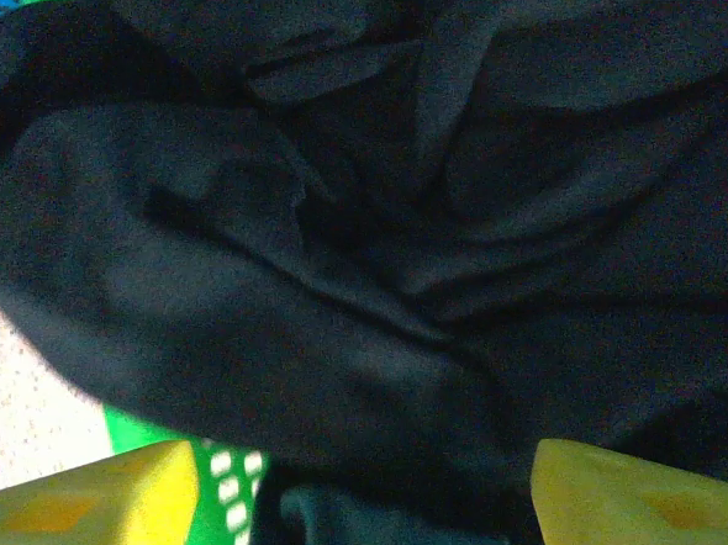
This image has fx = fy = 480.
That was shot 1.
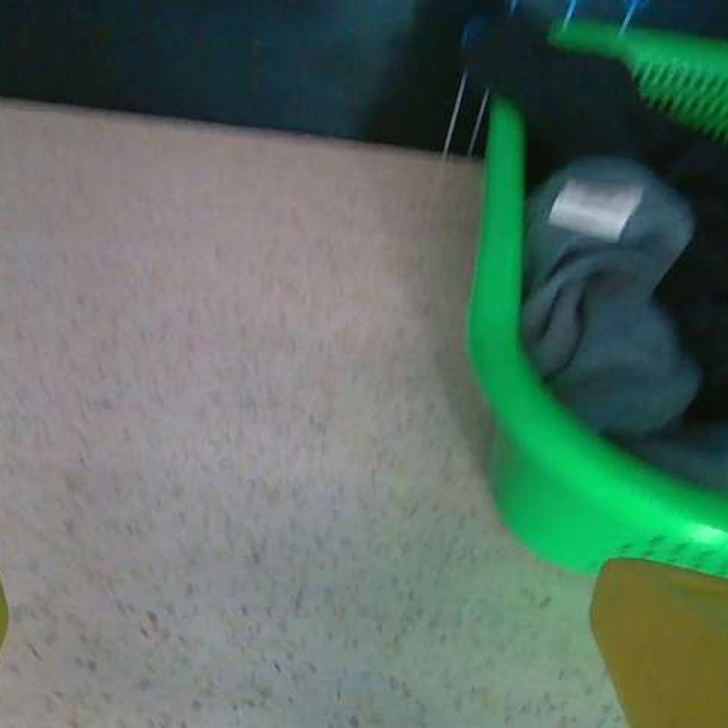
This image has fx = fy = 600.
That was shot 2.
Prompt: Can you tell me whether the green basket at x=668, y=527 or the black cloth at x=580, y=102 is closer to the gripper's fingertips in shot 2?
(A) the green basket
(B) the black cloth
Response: A

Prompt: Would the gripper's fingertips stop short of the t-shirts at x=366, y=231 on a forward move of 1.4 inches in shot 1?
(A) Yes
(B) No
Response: A

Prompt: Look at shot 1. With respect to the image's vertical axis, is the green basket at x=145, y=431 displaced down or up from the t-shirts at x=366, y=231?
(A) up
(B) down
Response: B

